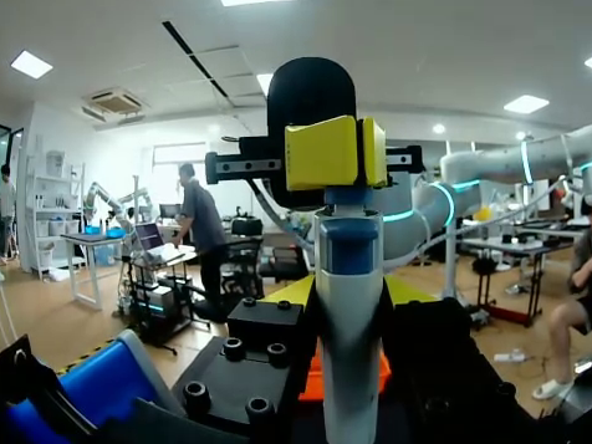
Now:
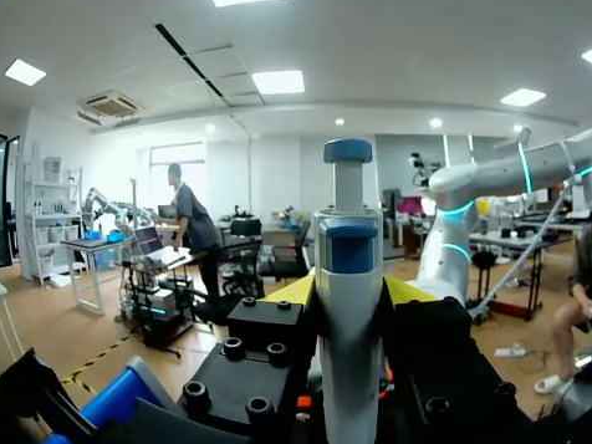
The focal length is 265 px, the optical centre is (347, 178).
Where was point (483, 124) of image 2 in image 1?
[486, 131]
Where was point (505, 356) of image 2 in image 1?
[504, 361]
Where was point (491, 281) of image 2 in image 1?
[492, 287]
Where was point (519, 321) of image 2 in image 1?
[519, 327]
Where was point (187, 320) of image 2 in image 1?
[185, 318]
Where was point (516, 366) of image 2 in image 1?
[515, 371]
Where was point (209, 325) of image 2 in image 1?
[207, 323]
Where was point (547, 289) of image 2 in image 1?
[548, 295]
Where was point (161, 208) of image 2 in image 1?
[162, 207]
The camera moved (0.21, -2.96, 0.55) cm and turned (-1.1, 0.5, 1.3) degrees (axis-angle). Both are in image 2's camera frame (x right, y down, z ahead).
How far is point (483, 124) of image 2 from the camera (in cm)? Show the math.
In image 1: (486, 131)
Lens distortion: too large to triangulate
Estimated depth: about 492.8 cm
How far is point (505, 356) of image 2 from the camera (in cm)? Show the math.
In image 1: (504, 361)
Lens distortion: too large to triangulate
Estimated depth: about 129.6 cm
